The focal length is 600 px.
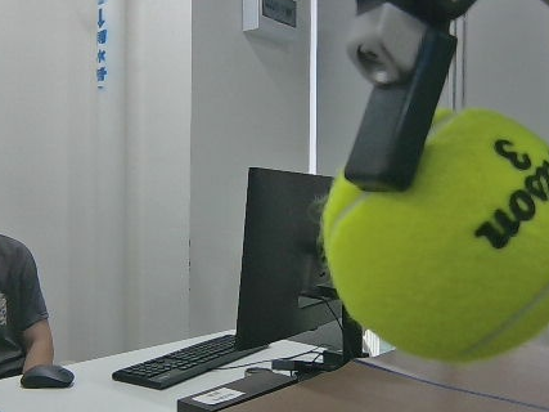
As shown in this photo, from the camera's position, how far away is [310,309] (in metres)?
1.20

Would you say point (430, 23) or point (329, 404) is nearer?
point (430, 23)

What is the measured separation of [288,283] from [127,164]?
5.321ft

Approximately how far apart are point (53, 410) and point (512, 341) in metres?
1.10

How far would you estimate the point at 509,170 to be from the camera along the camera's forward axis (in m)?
0.14

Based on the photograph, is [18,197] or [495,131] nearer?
[495,131]

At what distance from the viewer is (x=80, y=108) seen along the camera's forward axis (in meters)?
2.66

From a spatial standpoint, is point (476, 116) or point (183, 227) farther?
point (183, 227)

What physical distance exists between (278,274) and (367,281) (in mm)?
945

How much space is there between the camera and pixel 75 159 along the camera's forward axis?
264.3 centimetres

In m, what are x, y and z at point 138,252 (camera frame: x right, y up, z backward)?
(-0.579, -0.200, -2.527)

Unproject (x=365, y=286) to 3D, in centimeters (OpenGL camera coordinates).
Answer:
(2.3, -2.0, -14.9)

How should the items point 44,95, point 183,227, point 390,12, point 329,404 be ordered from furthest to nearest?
point 44,95
point 183,227
point 329,404
point 390,12

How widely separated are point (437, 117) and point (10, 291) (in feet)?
5.58

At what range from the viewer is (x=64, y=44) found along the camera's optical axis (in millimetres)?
2627

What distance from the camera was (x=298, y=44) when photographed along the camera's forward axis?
293.0 cm

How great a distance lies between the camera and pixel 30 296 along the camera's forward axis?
1669 mm

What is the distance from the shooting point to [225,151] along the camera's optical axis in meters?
2.54

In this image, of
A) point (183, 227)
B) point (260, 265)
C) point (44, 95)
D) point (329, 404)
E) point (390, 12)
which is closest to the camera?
point (390, 12)

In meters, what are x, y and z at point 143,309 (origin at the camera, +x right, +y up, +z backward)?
(-0.553, -0.437, -2.498)

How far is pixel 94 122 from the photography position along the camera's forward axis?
8.495 ft

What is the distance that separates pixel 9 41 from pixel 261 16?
3.449 feet

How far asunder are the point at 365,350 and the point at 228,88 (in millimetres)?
1591
